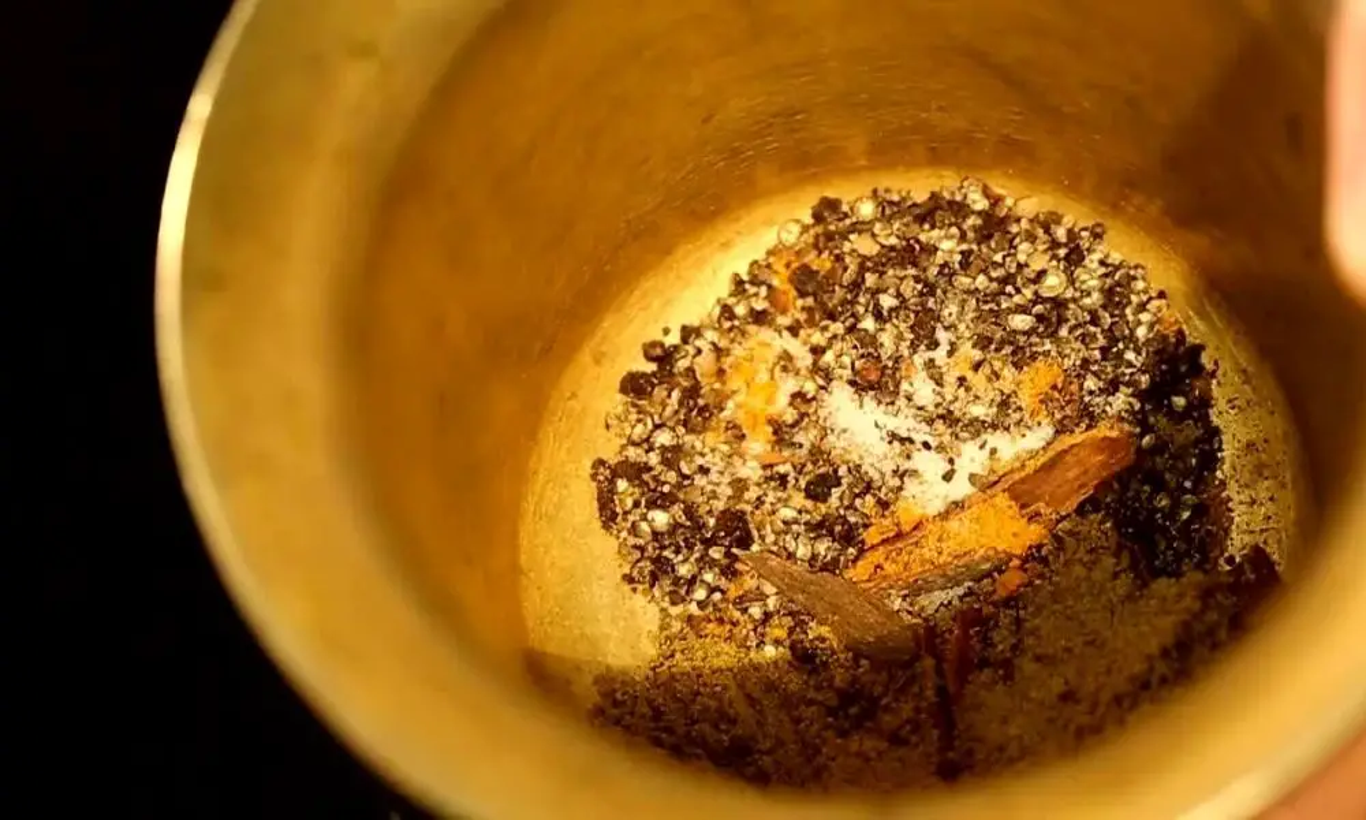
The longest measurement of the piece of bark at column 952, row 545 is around 3 centimetres.
